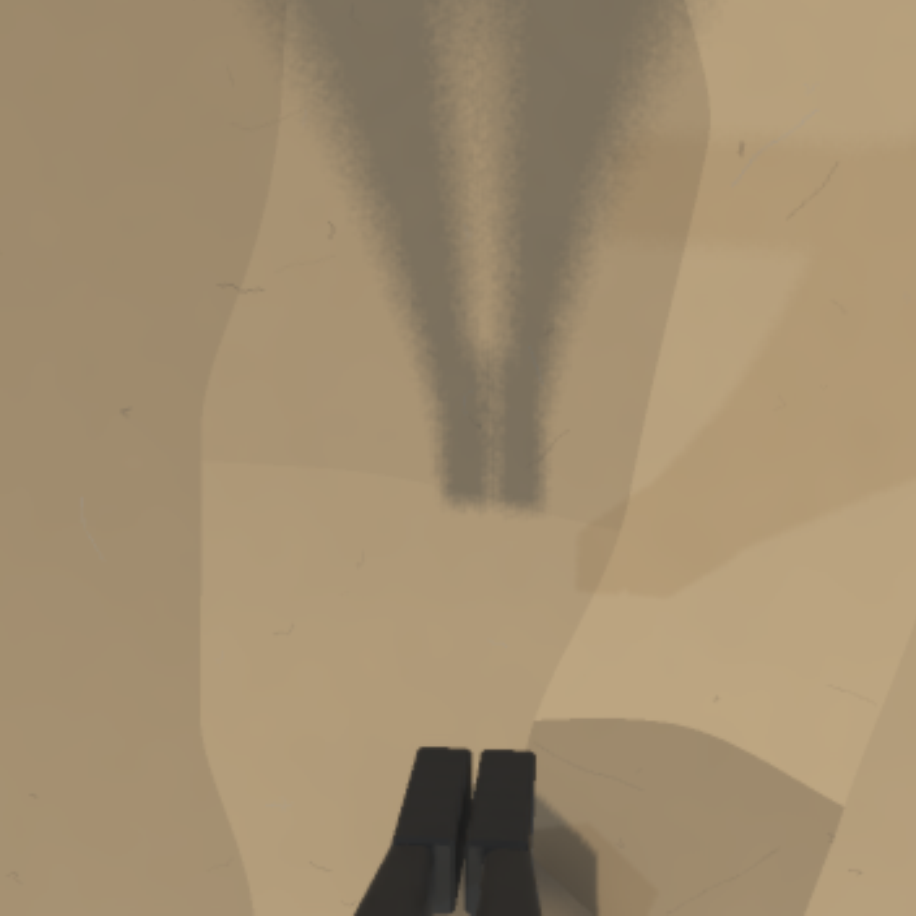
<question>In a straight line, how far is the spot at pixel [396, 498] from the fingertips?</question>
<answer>4.2 centimeters</answer>
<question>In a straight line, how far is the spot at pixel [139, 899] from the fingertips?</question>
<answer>9.2 centimeters</answer>
